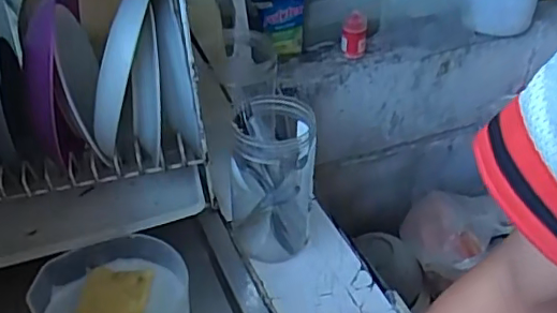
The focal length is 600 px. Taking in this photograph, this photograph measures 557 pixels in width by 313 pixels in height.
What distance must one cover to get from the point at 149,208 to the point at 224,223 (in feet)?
0.31

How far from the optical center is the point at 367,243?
1013 millimetres

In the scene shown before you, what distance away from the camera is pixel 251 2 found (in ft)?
3.37

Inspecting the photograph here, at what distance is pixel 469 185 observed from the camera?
1.36m

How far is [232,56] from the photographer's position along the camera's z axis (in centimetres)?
85.3

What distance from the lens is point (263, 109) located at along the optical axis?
0.66 m

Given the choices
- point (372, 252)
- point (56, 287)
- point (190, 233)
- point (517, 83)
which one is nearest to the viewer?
point (56, 287)

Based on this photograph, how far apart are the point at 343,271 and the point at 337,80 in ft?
1.54

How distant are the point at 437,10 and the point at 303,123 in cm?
66.3

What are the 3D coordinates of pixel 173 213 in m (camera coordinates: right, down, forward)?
(-0.121, 0.066, 0.686)

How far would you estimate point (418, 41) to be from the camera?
1166mm

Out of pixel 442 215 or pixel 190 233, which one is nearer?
pixel 190 233

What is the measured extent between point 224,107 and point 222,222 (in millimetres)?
211

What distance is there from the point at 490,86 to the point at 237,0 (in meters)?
0.55

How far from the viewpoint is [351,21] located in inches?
41.52

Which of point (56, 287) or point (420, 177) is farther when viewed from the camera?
point (420, 177)

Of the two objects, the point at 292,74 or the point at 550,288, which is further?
the point at 292,74

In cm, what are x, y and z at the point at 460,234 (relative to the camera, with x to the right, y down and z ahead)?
(31.3, 13.4, 102.9)

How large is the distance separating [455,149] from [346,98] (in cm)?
33.9

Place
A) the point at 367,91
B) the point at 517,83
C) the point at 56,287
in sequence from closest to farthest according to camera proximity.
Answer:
1. the point at 56,287
2. the point at 367,91
3. the point at 517,83

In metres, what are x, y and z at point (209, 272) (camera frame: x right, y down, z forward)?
(-0.076, 0.129, 0.661)

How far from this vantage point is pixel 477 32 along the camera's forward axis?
114.2cm

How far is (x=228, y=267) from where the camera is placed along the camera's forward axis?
2.204ft
